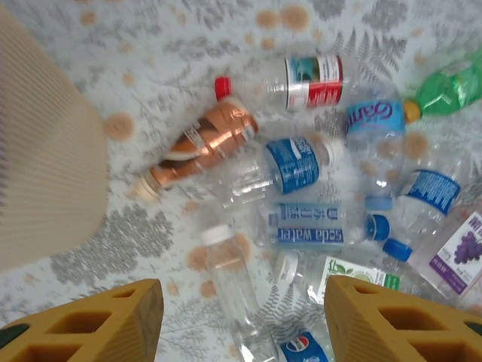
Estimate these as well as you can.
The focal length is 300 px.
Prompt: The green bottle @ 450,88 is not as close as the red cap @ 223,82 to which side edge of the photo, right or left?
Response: Left.

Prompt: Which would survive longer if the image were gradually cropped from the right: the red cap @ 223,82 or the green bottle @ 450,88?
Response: The red cap.

